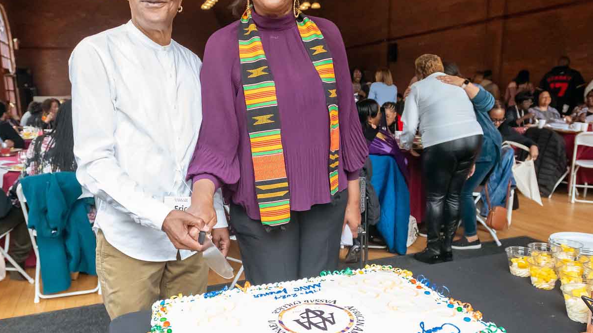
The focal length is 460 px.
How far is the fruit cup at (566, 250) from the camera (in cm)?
120.7
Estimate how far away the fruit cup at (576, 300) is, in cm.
98.5
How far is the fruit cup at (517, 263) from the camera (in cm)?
122.2
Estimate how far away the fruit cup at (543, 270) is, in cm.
114.3
